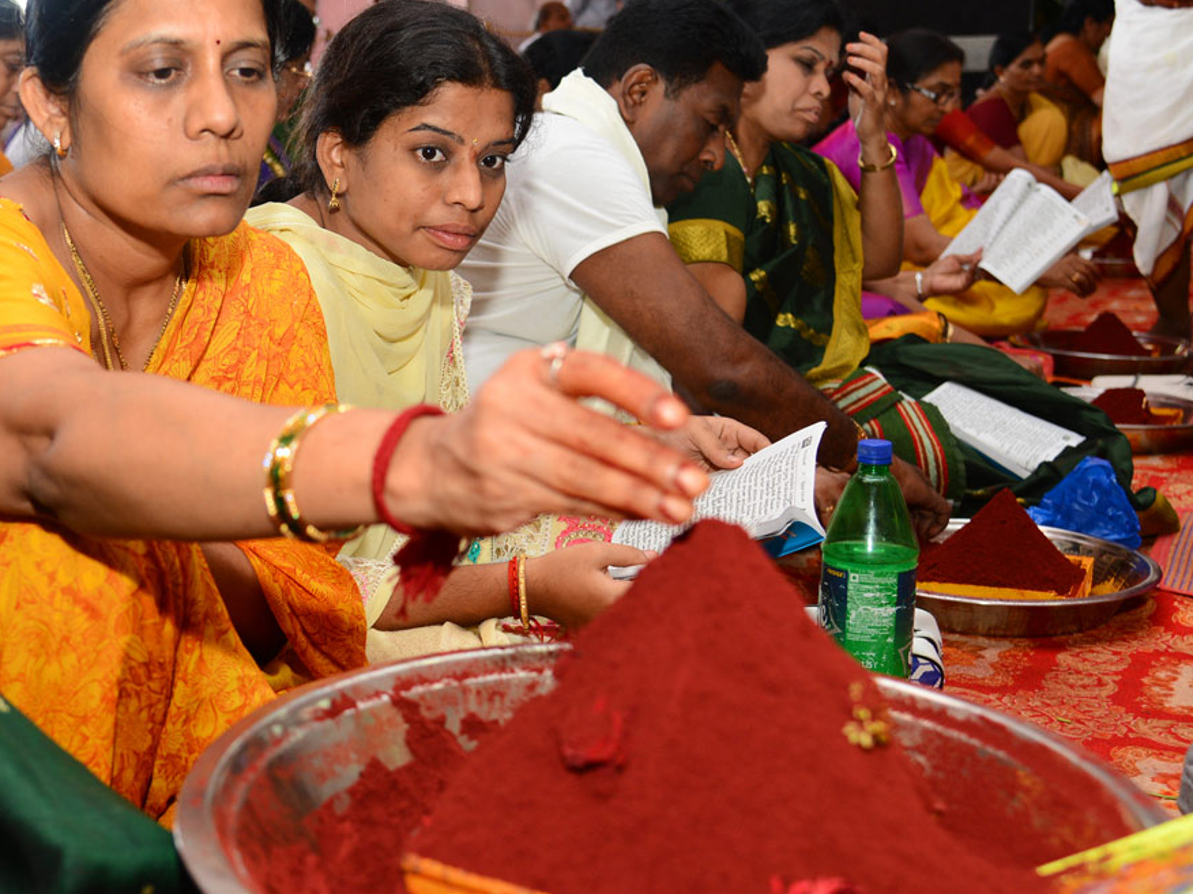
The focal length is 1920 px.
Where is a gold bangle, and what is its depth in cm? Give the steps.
Location: (285, 478)
Edge pixels: (294, 538), (296, 411)
Size in pixels = sqrt((296 - 294)^2 + (538 - 411)^2) = 127 px
Physical size ≈ 6.9 cm
Depth = focal length * physical size / size in pixels = 1920 * 6.9 / 127 = 104.3 cm
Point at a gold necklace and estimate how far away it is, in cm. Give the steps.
Location: (106, 319)
Edge pixels: (60, 221), (155, 354)
Size in pixels = sqrt((155 - 60)^2 + (354 - 221)^2) = 163 px
Physical size ≈ 12.0 cm
Depth = focal length * physical size / size in pixels = 1920 * 12.0 / 163 = 141.3 cm
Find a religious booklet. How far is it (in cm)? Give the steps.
Location: (749, 500)
Edge pixels: (610, 570), (815, 472)
Size in pixels = sqrt((815 - 610)^2 + (570 - 472)^2) = 227 px
Physical size ≈ 19.1 cm
Depth = focal length * physical size / size in pixels = 1920 * 19.1 / 227 = 161.6 cm
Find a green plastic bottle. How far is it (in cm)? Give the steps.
Location: (872, 566)
Edge pixels: (868, 441), (873, 670)
Size in pixels = sqrt((873 - 868)^2 + (670 - 441)^2) = 229 px
Physical size ≈ 18.8 cm
Depth = focal length * physical size / size in pixels = 1920 * 18.8 / 229 = 157.6 cm
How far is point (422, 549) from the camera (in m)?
1.04
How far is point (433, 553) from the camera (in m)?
1.05
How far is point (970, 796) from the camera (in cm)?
106.0
